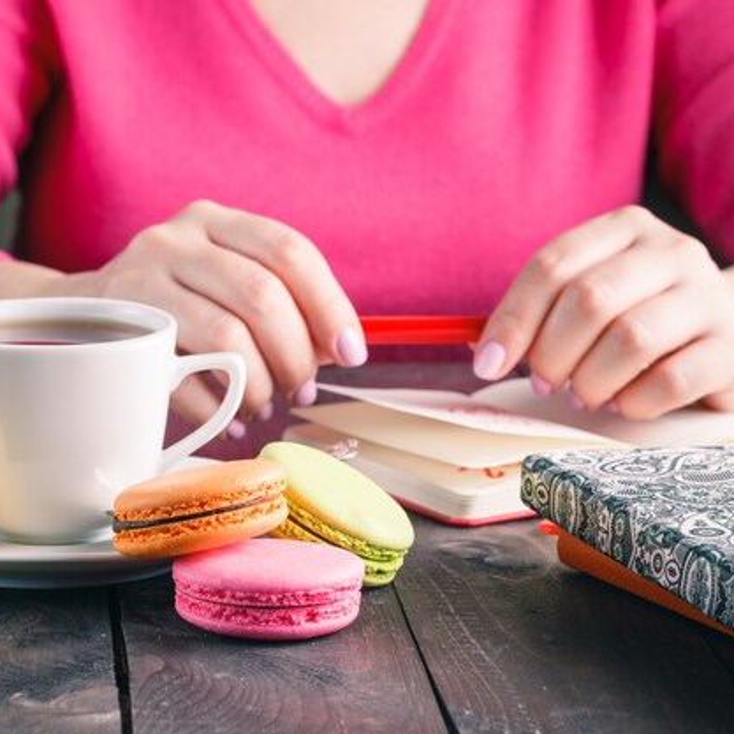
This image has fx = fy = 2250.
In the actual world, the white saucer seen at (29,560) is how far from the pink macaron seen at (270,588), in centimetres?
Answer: Around 6.8 centimetres, point to point.
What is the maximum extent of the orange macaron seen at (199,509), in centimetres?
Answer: 4.6 centimetres end to end.
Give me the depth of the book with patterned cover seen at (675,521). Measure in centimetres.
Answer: Roughly 58.6 centimetres.
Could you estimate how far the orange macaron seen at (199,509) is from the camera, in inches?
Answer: 23.2 inches.
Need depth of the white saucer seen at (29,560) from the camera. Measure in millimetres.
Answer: It's about 598 millimetres away.
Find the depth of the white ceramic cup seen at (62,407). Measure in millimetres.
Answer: 615 millimetres, roughly.
